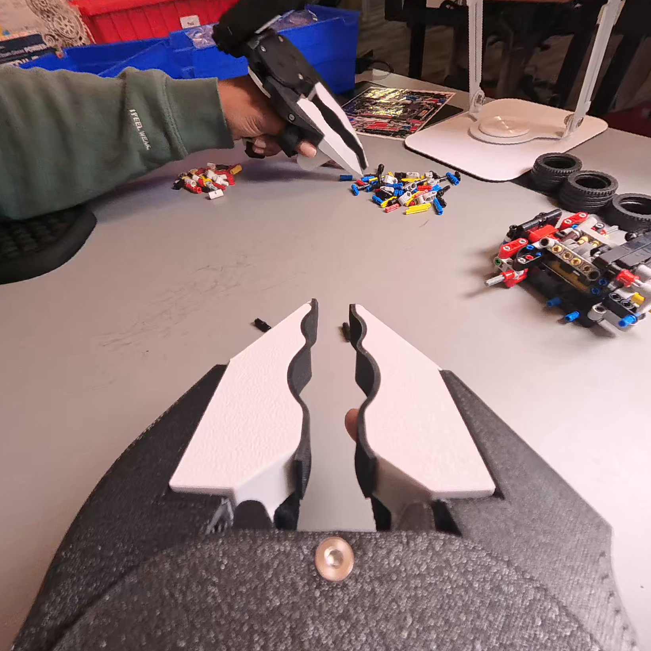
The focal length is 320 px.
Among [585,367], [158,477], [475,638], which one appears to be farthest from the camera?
[585,367]

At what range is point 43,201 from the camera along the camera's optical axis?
1.174 ft

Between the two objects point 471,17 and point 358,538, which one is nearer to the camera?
point 358,538

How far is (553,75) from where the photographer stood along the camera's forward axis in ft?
6.434

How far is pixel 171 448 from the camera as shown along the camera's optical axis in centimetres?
7.1

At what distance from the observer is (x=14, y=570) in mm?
168

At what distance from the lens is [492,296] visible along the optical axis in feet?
0.819

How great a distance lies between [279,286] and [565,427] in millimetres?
229

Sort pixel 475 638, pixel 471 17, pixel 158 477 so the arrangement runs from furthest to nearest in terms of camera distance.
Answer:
1. pixel 471 17
2. pixel 158 477
3. pixel 475 638

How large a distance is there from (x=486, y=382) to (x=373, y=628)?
189 mm

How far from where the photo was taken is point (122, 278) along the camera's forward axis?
32.0 centimetres

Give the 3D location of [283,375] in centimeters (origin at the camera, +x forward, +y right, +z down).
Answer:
(9.1, -1.2, 1.5)

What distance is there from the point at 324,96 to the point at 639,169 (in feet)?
1.156

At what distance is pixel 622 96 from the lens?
60.52 inches

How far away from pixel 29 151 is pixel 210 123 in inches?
6.82

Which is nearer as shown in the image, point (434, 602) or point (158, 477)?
point (434, 602)

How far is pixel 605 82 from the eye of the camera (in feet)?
4.644

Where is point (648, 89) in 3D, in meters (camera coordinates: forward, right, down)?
(1.814, 1.857, -1.349)

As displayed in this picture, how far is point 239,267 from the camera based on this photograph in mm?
310

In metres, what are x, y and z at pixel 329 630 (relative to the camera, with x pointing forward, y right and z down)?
(0.041, 0.001, 0.041)

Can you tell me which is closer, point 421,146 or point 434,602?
point 434,602

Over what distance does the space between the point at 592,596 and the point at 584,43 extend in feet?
7.290

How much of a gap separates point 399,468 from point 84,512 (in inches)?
2.42
